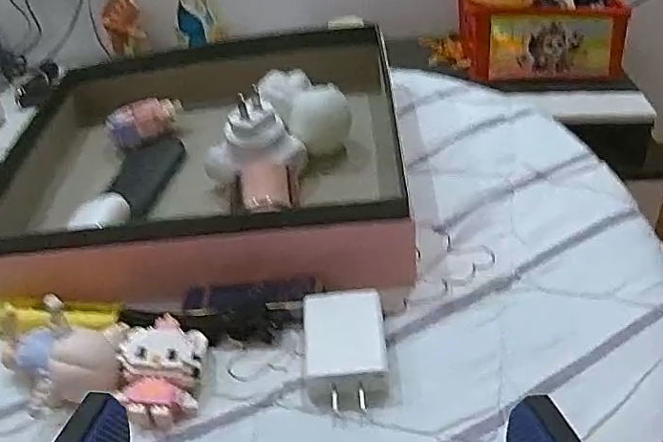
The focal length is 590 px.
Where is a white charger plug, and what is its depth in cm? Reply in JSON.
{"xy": [345, 344], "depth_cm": 27.9}
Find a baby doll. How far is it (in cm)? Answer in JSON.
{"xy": [58, 355], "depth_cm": 28.0}
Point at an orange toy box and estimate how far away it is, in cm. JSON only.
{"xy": [540, 40], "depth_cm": 102.4}
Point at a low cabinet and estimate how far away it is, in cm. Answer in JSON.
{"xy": [575, 102], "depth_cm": 101.5}
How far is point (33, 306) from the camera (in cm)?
33.8
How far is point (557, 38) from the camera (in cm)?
101.6
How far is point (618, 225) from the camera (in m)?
0.335
